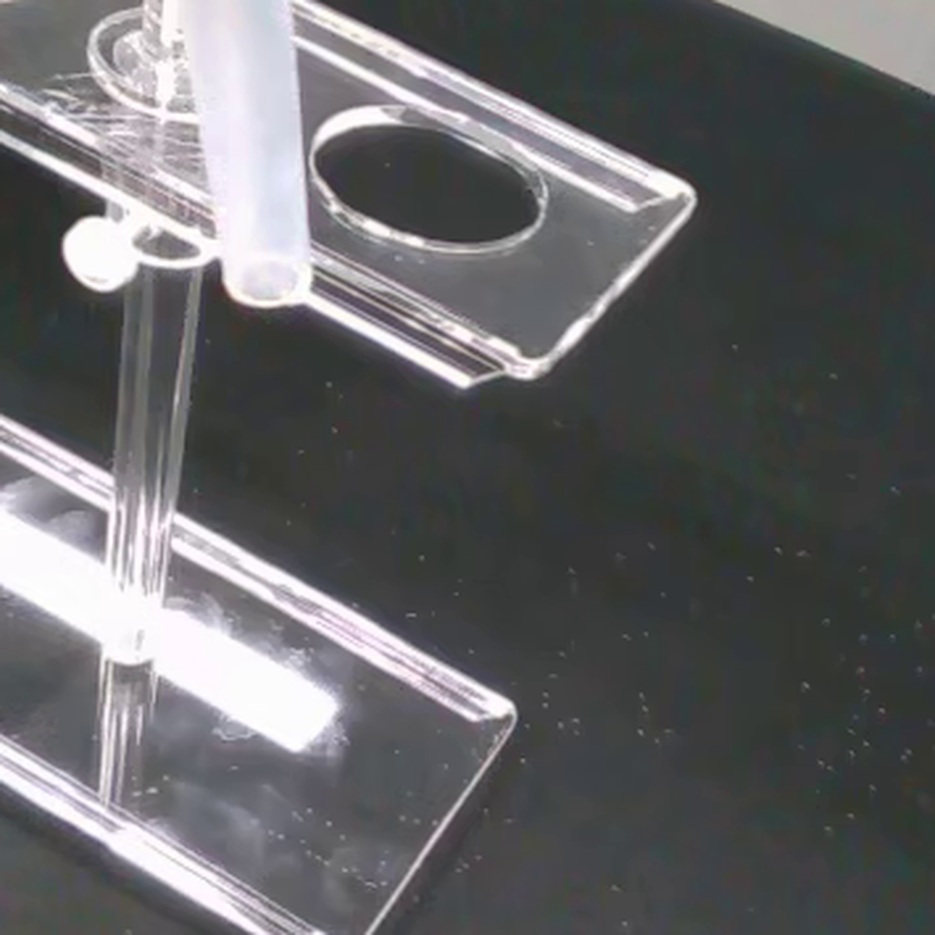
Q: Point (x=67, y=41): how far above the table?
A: roughly 18.6 centimeters
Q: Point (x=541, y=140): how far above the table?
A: roughly 18.5 centimeters
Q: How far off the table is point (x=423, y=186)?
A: roughly 18.5 centimeters
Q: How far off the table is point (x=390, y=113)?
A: roughly 18.5 centimeters
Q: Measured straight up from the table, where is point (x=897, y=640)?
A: roughly 0.0 centimeters
